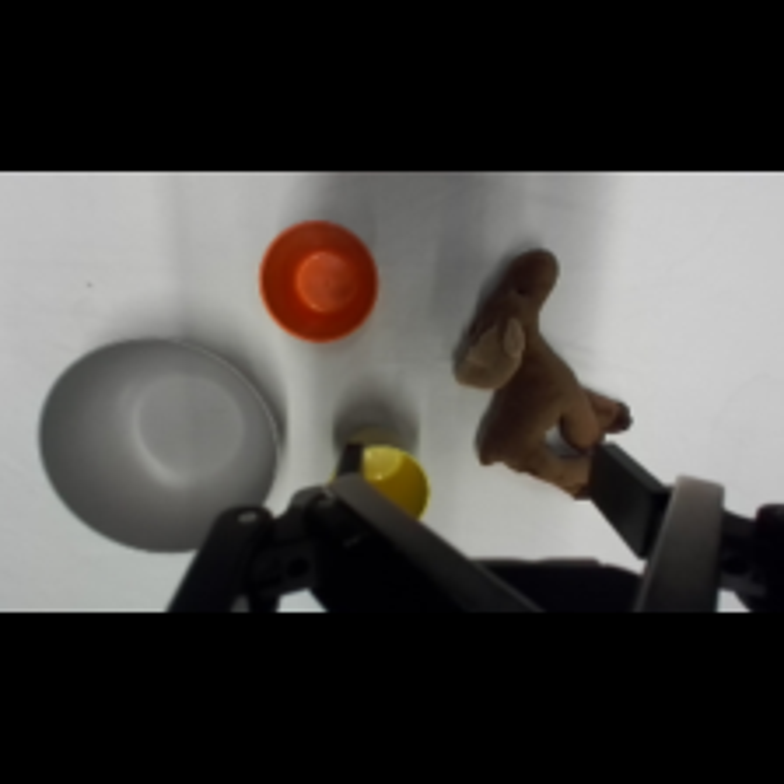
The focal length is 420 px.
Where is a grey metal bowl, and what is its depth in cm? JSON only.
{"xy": [159, 442], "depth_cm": 38.0}
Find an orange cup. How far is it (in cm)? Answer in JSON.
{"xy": [320, 281], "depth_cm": 35.9}
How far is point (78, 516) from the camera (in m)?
0.332
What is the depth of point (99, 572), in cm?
40.9
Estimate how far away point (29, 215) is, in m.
0.331
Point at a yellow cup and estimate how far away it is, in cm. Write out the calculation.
Location: (393, 477)
Opposite edges: (368, 447), (425, 504)
Size in the image = sqrt((425 - 368)^2 + (504 - 447)^2) = 81 px
Actual size: about 7.3 cm
Distance = focal length * actual size / size in the image = 420 * 7.3 / 81 = 37.9 cm
